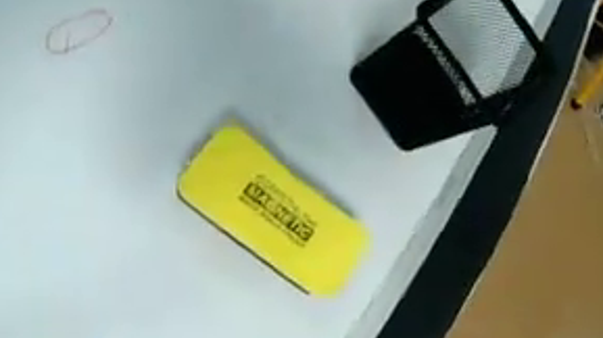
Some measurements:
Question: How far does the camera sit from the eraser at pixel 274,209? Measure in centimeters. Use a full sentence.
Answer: From where the picture was taken, the eraser at pixel 274,209 is about 23.9 cm away.

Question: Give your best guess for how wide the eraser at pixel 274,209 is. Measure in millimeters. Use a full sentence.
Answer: The eraser at pixel 274,209 measures 51 mm across.

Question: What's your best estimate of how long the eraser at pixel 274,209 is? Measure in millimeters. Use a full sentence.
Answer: At its longest, the eraser at pixel 274,209 measures roughly 113 mm.

